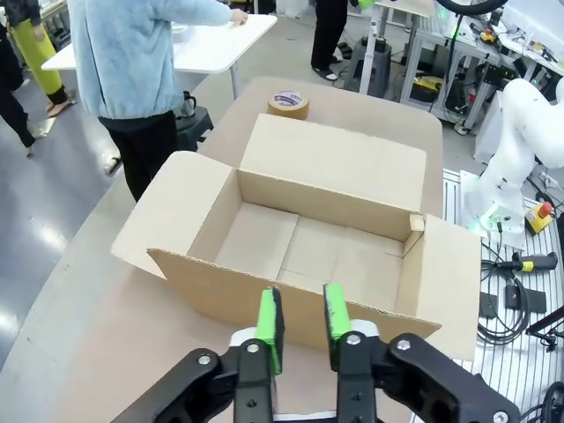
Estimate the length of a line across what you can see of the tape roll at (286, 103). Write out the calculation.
Real span ≈ 10.1 cm
Edge pixels: (269, 100), (308, 107)
Span in the image = √((308 − 269)² + (107 − 100)²) = 40 px
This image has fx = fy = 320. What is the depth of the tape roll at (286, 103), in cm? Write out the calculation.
Depth = focal length × real span / span in the image = 320 × 10.1 / 40 = 80.8 cm
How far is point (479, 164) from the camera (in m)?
1.881
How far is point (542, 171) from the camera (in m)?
1.821
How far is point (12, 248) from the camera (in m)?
1.435
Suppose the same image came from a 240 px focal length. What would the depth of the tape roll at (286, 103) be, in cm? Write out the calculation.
Depth = focal length × real span / span in the image = 240 × 10.1 / 40 = 60.6 cm
